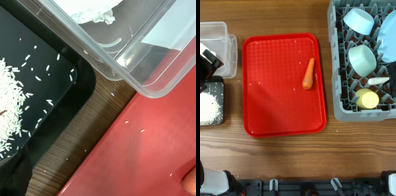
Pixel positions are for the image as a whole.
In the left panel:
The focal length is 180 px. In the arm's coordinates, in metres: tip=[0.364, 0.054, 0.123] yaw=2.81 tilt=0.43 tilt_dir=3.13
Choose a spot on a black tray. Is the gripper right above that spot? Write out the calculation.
Black tray: pixel (67, 82)
Spot straight below the gripper: (70, 94)
Offset right in the picture ~ -0.003 m
Offset up in the picture ~ 0.015 m
Picture right, in the arm's axes = (cos(yaw), sin(yaw)) = (cos(2.81), sin(2.81)) = (-0.946, 0.326)
Picture up, in the arm's axes = (-sin(yaw), cos(yaw)) = (-0.326, -0.946)
Move = offset right * picture right + offset up * picture up = -0.003 * (-0.946, 0.326) + 0.015 * (-0.326, -0.946) = (-0.002, -0.015) m
New position = tip + move = (0.364, 0.054) + (-0.002, -0.015) = (0.362, 0.039) m
Distance to move = sqrt((-0.002)**2 + (-0.015)**2) = 0.015 m
Lined up (within 0.02 m)? 0.015 < 0.02, so yes
